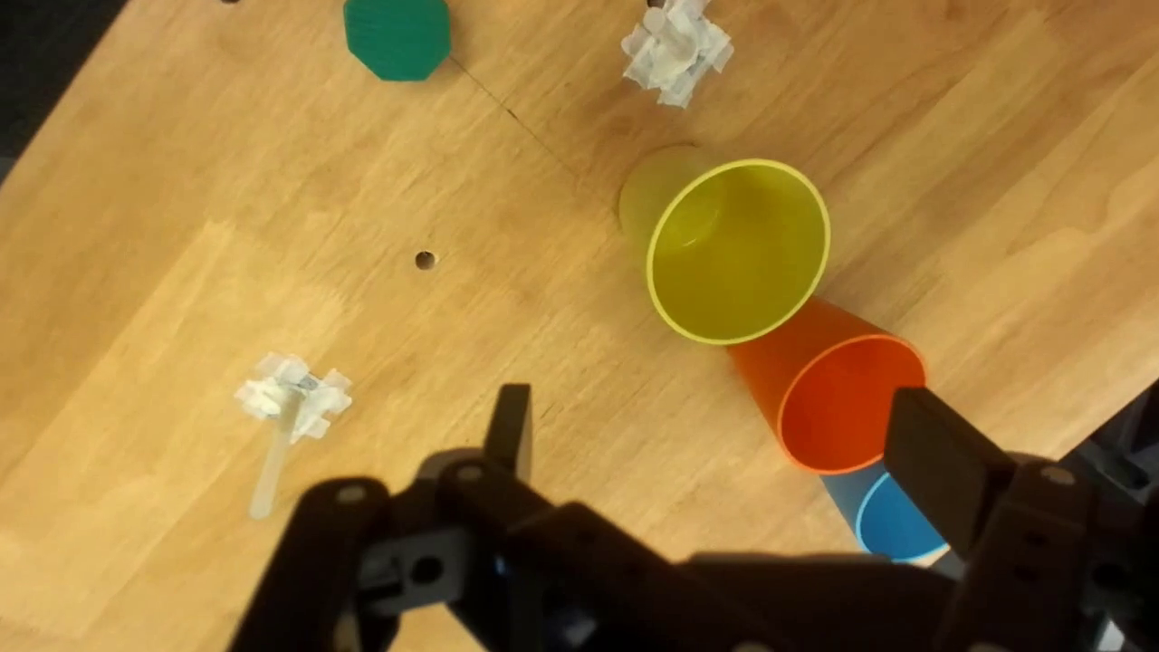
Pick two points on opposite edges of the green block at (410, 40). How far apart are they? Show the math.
True span ≈ 3.6 cm
Edges: (348, 40), (449, 40)
Apparent span = 449 - 348 = 101 px
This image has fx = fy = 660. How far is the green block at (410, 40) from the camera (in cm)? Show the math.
Depth = focal length * true span / apparent span = 660 * 3.6 / 101 = 23.5 cm
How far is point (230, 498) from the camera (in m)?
0.359
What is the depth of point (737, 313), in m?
0.290
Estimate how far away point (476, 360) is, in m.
0.354
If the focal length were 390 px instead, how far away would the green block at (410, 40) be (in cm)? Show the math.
Depth = focal length * true span / apparent span = 390 * 3.6 / 101 = 13.9 cm
